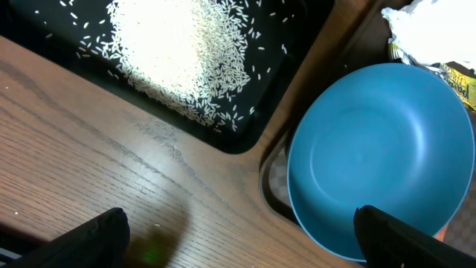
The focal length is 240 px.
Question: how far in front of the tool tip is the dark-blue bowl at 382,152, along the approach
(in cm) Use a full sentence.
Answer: Counting only the direction the gripper points, the dark-blue bowl at 382,152 is ahead of the jaw tips by 17.5 cm.

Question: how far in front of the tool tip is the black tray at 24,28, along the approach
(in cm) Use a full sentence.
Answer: Counting only the direction the gripper points, the black tray at 24,28 is ahead of the jaw tips by 16.8 cm.

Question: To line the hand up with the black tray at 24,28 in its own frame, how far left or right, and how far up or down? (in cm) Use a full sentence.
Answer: Aligning the claw with the black tray at 24,28 in the gripper frame takes 19.7 cm left and 6.3 cm up.

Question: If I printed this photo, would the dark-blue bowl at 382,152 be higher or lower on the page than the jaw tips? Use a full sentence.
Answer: In the photo, the dark-blue bowl at 382,152 appears higher than the jaw tips.

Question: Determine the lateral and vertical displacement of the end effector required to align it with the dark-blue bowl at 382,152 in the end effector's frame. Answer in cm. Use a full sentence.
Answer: The in-plane displacement from the gripper axis to the dark-blue bowl at 382,152 amounts to 16.9 cm right and 7.2 cm down.

